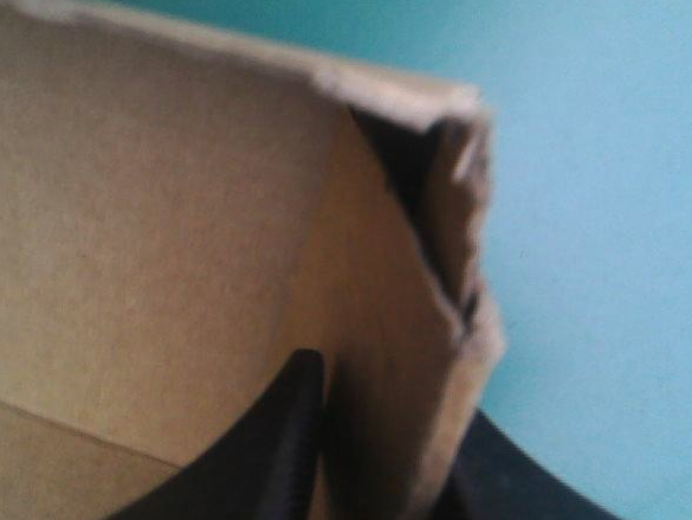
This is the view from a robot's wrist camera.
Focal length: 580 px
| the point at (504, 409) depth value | 9.2 inches. |
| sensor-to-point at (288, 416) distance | 3.6 inches. |
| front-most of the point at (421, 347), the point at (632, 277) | The point at (421, 347). |
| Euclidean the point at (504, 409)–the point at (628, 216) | 3.5 inches. |
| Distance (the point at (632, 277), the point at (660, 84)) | 3.0 inches. |
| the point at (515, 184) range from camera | 9.1 inches. |
